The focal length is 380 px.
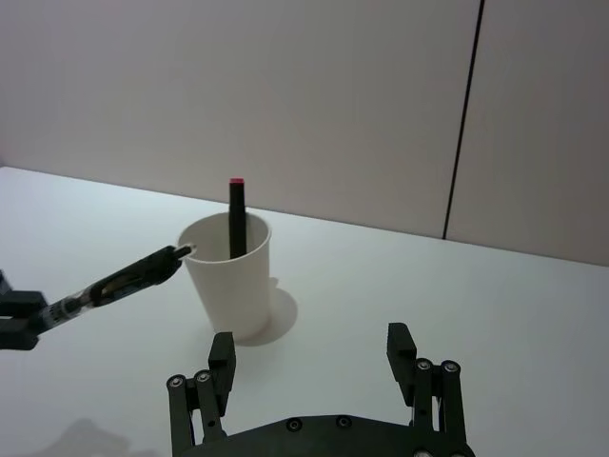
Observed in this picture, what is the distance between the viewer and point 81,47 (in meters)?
0.579

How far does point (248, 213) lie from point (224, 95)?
232 mm

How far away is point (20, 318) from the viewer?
19.0 cm

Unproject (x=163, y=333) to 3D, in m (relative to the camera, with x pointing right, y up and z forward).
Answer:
(-0.148, -0.111, 0.397)

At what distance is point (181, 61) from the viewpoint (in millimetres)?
521

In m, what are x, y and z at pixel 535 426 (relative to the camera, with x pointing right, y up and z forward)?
(0.180, -0.152, 0.287)

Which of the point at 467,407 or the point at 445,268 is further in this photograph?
the point at 445,268

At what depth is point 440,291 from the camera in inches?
16.13

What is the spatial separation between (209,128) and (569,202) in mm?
474

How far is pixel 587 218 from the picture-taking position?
0.407 meters

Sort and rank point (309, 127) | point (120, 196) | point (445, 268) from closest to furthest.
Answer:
1. point (445, 268)
2. point (309, 127)
3. point (120, 196)

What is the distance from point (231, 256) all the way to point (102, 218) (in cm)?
36.0

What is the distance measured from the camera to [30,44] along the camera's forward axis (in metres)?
0.621

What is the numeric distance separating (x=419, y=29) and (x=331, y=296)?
296 mm

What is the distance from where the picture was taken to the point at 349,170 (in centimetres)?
50.0

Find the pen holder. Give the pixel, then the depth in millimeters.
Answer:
[231,277], 318 millimeters

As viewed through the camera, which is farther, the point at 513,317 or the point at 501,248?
the point at 501,248

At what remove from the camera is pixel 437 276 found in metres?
0.430
